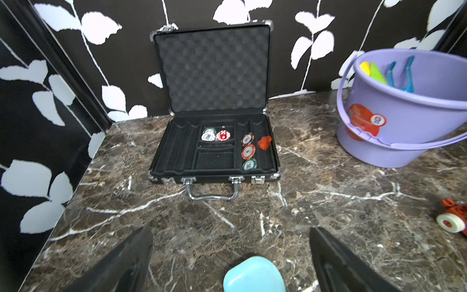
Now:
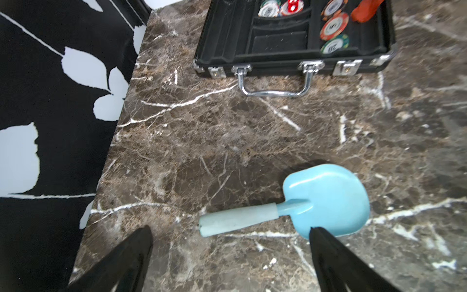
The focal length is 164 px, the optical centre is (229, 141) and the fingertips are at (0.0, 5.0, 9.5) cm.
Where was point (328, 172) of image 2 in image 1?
[256, 264]
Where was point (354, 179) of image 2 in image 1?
[274, 267]
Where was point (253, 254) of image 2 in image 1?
out of view
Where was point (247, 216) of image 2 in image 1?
out of view
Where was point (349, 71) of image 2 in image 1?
[259, 181]
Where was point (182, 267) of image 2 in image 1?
out of view
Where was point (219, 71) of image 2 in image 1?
[170, 181]
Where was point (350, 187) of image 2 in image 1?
[272, 275]
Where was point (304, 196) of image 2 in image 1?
[241, 291]
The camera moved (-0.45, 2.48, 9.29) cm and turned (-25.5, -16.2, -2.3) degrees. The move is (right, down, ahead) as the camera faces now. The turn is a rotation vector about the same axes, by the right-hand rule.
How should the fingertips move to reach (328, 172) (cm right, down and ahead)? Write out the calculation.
Same point in image 1: (256, 264)
Lens distortion: small
Without the rotation = (256, 264) rotated by (25.5, 16.2, 2.3) degrees = (294, 180)
Disparity in x = 294 - 328 = -34 px
Pixels from centre = 294 - 229 = 65 px
Depth = (focal length · move right - pixels from centre · move ahead) / disparity = (164 · (-0.45) - 65 · 9.29) / (-34) = (-73.8 - 603.85) / (-34) = -677.65 / (-34) = 19.9 cm
Right of the camera ≈ 12.1 cm
Down from the camera ≈ 3.5 cm
Offset = (right, down, depth) - fingertips = (12.1, 3.5, 19.9) - (0.0, 5.0, 9.5) = (12.1, -1.5, 10.4) cm
Is that point where the fingertips would close? no
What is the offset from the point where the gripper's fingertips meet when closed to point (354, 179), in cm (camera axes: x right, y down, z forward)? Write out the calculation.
Same point in image 1: (274, 267)
Lens distortion: small
Without the rotation = (274, 267) rotated by (25.5, 16.2, 2.3) degrees = (311, 185)
Disparity in x = 311 - 354 = -43 px
Pixels from centre = 311 - 229 = 82 px
Depth = (focal length · move right - pixels from centre · move ahead) / disparity = (164 · (-0.45) - 82 · 9.29) / (-43) = (-73.8 - 761.78) / (-43) = -835.58 / (-43) = 19.4 cm
Right of the camera ≈ 14.9 cm
Down from the camera ≈ 4.2 cm
Offset = (right, down, depth) - fingertips = (14.9, 4.2, 19.4) - (0.0, 5.0, 9.5) = (14.9, -0.8, 9.9) cm
Is that point where the fingertips would close? no
